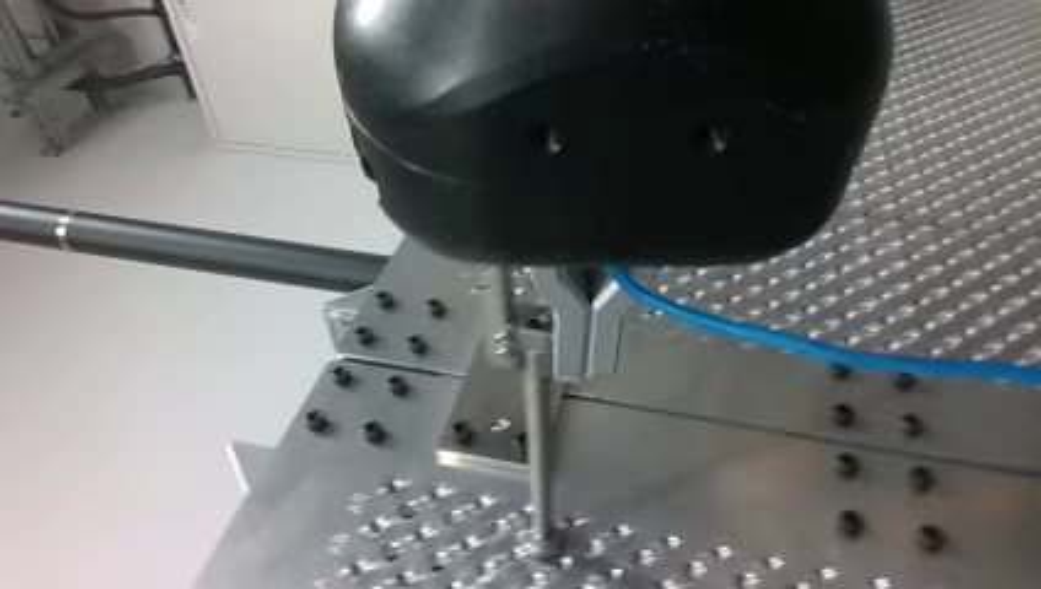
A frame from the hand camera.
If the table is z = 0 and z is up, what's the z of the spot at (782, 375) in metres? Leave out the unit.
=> 0.00
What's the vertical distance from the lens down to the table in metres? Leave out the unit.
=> 0.28
